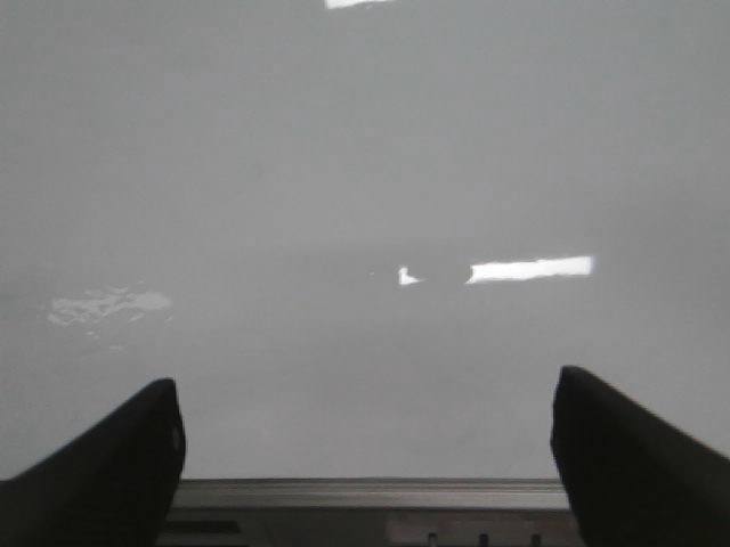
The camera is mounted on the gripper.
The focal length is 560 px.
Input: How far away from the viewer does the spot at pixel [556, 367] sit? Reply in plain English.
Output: Depth: 0.337m.
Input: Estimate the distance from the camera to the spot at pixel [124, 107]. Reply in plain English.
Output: The depth is 0.369m.
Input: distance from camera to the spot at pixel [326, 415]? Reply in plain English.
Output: It's 0.356m away.
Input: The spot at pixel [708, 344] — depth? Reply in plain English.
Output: Close to 0.325m.
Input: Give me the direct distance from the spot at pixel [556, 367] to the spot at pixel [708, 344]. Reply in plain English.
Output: Estimated: 0.086m.
